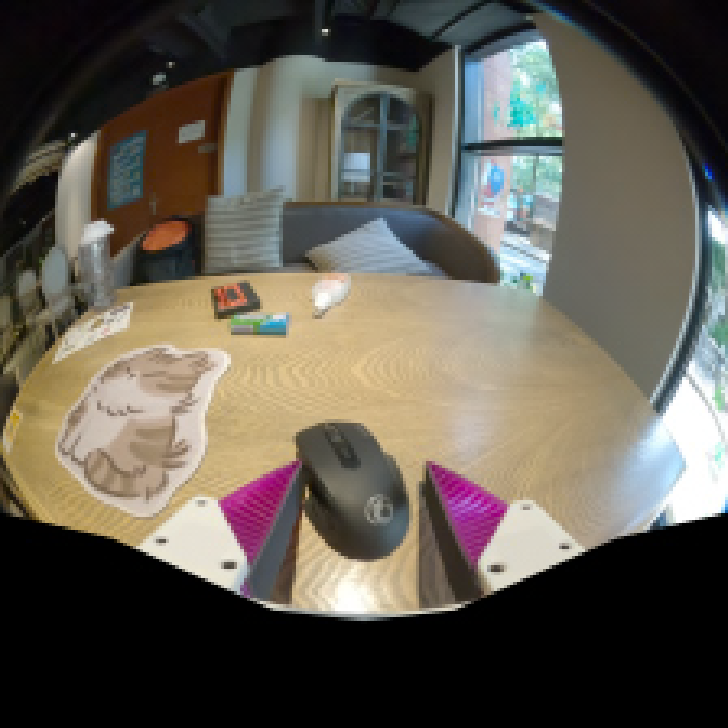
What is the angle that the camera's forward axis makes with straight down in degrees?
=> 55
